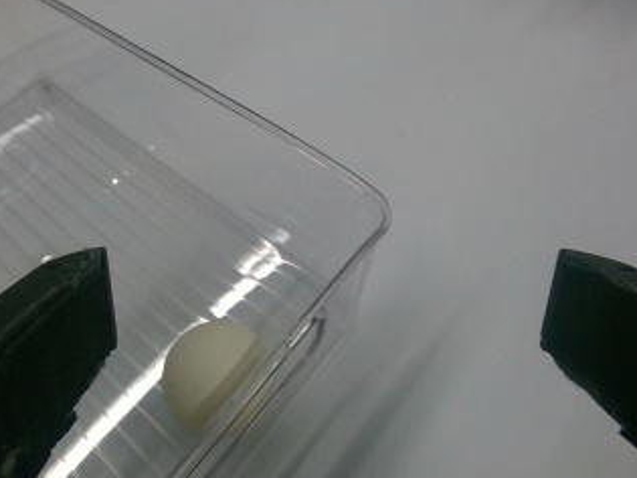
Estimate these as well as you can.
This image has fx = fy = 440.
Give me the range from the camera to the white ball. 6.4 inches
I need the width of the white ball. 1.6 inches
